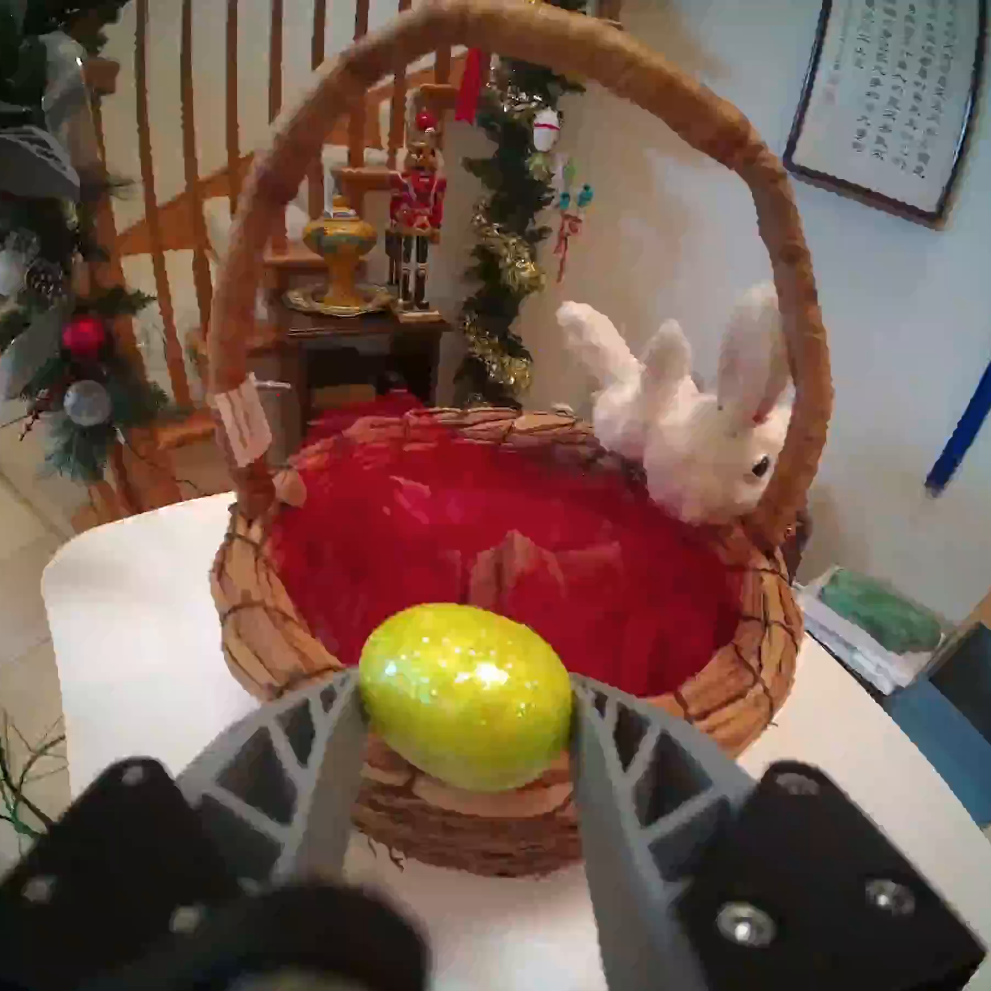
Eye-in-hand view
the green egg measured width: 0.043 metres.
deeper object, the basket vs the green egg: The basket.
